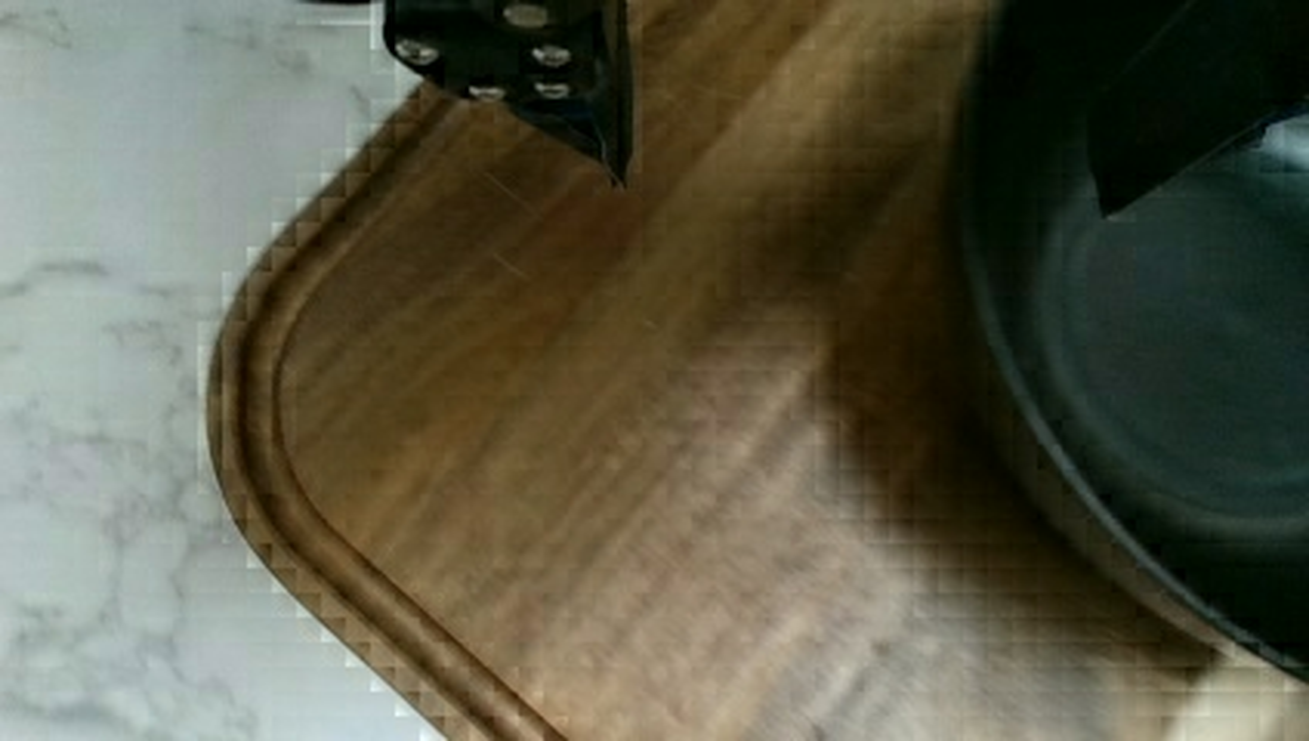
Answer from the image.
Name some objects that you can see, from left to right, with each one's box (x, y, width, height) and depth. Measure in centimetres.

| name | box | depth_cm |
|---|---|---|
| wooden cutting board | [210, 0, 1000, 741] | 21.8 |
| black bowl | [957, 0, 352, 679] | 22.2 |

